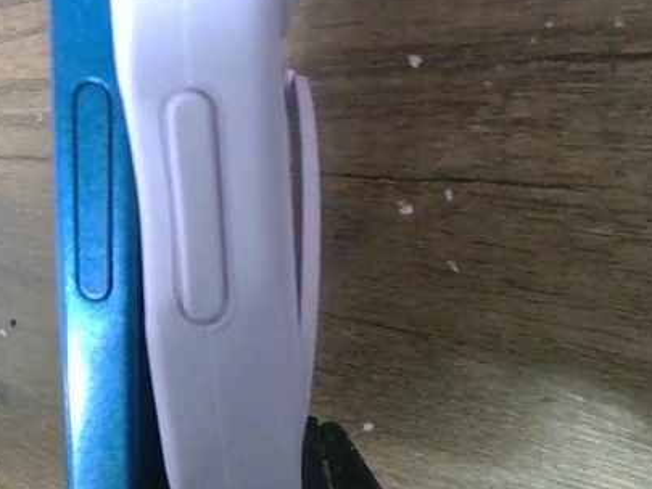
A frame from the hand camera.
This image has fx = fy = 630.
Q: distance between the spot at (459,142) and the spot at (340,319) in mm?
About 46mm apart.
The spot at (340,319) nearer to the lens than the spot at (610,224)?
no
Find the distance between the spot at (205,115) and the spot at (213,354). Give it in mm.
It comes to 19mm.
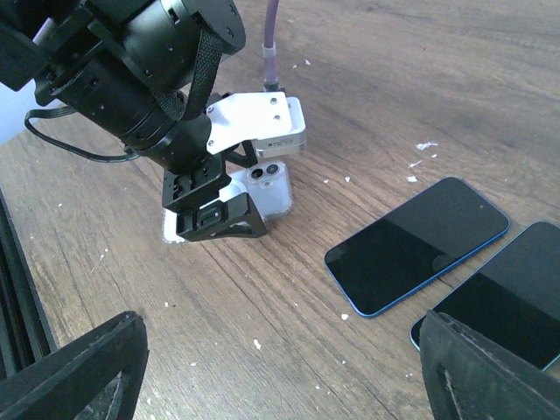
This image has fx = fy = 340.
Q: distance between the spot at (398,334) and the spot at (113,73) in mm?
About 272mm apart.
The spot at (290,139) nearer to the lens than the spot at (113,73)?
no
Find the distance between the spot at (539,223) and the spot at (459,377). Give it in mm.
It comes to 257mm.
